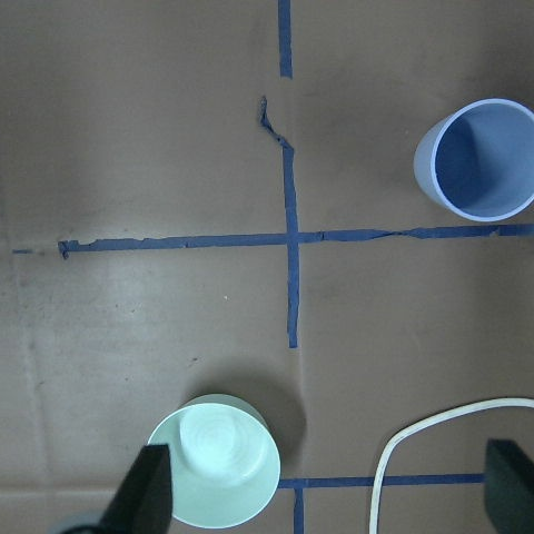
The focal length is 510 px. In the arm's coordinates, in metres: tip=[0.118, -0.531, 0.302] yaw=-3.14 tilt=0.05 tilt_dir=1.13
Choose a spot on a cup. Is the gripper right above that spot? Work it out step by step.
Cup: pixel (481, 161)
Going straight down, the gripper lands at: (308, 286)
Gap right in the image ~ 0.144 m
Gap up in the image ~ 0.106 m
Image right, in the arm's axes = (cos(yaw), sin(yaw)) = (cos(-3.14), sin(-3.14)) = (-1.000, -0.002)
Image up, in the arm's axes = (-sin(yaw), cos(yaw)) = (0.002, -1.000)
Move = gap right * image right + gap up * image up = 0.144 * (-1.000, -0.002) + 0.106 * (0.002, -1.000) = (-0.144, -0.106) m
Goal = tip + move = (0.118, -0.531) + (-0.144, -0.106) = (-0.026, -0.637) m
Distance to move = sqrt((-0.144)**2 + (-0.106)**2) = 0.179 m
Lined up (within 0.02 m)? 0.179 >= 0.02, so no
